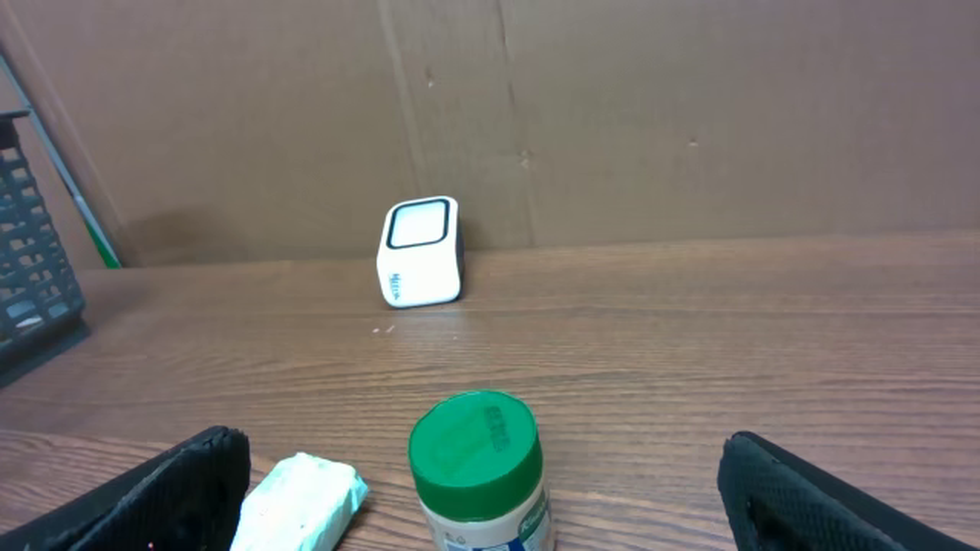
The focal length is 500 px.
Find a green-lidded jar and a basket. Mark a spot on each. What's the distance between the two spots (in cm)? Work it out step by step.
Green-lidded jar: at (475, 443), depth: about 24.1 cm
Basket: at (42, 303), depth: about 58.7 cm
Gap in the image plane: about 52.7 cm
Depth gap = 58.7 - 24.1 = 34.6 cm
Distance = sqrt(gap in the image plane^2 + depth gap^2) = sqrt(52.7^2 + 34.6^2) = 63.0 cm
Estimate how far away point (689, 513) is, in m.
0.276
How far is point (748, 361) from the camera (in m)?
0.379
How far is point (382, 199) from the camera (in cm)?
69.5
